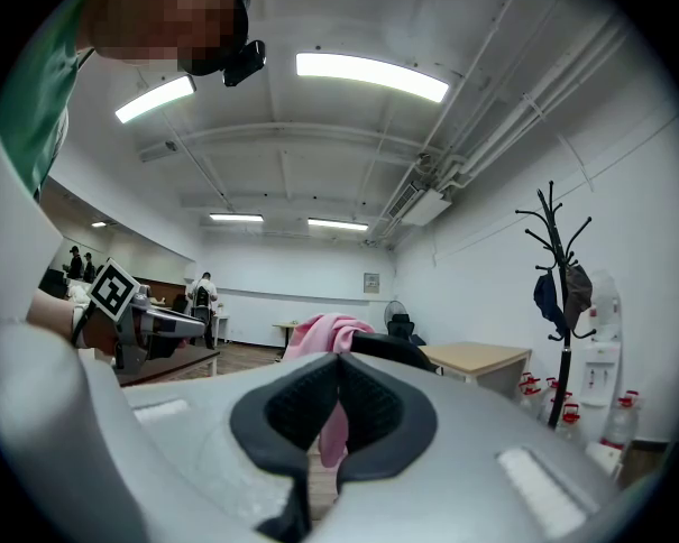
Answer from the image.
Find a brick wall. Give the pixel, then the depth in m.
Not visible

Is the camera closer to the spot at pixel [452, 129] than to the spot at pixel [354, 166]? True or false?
True

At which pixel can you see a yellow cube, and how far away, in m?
No yellow cube in this image

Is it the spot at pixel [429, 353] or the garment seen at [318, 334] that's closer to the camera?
The garment seen at [318, 334]

